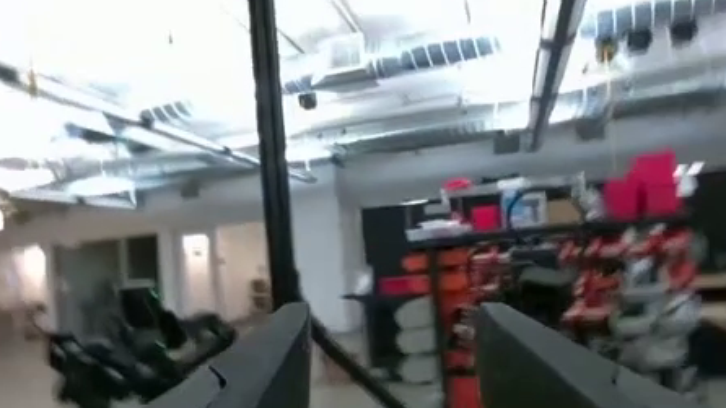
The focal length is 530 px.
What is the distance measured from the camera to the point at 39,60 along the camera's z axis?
382.3 cm

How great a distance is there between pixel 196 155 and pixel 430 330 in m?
3.35

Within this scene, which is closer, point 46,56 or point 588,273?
point 588,273

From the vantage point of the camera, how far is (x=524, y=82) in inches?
179.40

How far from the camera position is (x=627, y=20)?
379.4 centimetres

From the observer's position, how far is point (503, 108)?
191.85 inches

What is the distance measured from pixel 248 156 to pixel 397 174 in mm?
1509

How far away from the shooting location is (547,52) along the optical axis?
4.00 metres

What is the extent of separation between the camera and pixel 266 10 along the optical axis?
84.3 centimetres

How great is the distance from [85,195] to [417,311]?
3.82 m

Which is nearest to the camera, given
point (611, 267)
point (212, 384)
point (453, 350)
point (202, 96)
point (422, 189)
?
point (212, 384)

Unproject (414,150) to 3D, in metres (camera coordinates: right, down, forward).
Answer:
(0.493, -0.517, 5.184)

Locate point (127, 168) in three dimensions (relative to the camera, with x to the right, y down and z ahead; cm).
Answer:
(-238.0, -36.2, 521.2)

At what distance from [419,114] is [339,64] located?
1.15 m

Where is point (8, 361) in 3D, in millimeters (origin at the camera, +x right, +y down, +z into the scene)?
(-3328, 1481, 4666)

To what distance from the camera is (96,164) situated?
513.8 centimetres

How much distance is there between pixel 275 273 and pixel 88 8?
11.165 feet

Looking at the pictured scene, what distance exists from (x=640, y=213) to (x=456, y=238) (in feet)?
2.76

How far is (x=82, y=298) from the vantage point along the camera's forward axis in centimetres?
496.9

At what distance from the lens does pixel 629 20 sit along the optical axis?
379.3 cm

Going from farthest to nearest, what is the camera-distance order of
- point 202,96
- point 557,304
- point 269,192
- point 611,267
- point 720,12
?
point 202,96 > point 720,12 > point 611,267 > point 269,192 > point 557,304

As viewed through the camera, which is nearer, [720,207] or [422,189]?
[720,207]

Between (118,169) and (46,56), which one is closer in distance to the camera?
(46,56)
